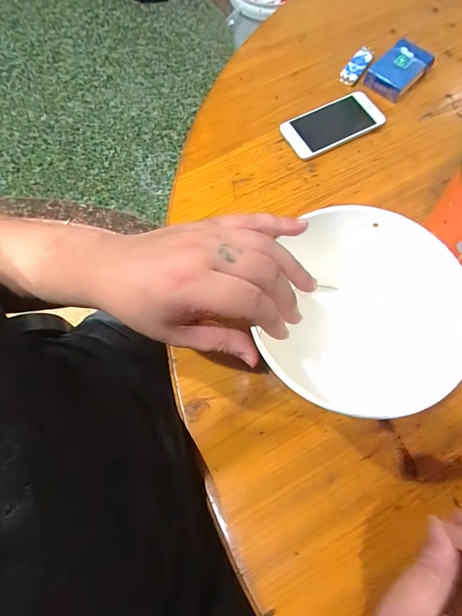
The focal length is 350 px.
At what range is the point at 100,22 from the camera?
164.1cm

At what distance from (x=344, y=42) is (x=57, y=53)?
160.0cm

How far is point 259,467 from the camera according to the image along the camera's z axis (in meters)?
0.34

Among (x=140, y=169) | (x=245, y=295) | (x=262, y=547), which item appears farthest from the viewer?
(x=140, y=169)

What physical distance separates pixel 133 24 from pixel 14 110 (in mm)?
694

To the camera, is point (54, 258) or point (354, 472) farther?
point (354, 472)

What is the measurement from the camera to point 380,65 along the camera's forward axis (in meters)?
0.49

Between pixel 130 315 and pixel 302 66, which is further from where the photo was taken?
pixel 302 66

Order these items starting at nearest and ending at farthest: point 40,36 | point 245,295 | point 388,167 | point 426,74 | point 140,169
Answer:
point 245,295
point 388,167
point 426,74
point 140,169
point 40,36

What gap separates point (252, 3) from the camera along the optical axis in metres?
1.30

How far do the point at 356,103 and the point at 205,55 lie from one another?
1392 mm

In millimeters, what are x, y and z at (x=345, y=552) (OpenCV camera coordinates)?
(104, 222, 320)

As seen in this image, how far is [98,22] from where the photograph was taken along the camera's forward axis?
164.5cm

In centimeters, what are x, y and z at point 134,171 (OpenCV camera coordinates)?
(-37.6, -53.0, 137.4)

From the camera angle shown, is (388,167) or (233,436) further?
(388,167)

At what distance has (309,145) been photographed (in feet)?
1.51

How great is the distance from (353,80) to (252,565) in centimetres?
59.7

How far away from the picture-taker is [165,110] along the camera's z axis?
4.847ft

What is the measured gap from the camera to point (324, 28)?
0.54m

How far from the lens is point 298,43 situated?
525 millimetres

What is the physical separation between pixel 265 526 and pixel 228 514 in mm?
36

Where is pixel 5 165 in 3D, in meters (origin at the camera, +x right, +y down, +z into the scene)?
(-0.872, -0.551, 1.363)

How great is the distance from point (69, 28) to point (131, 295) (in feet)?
6.64
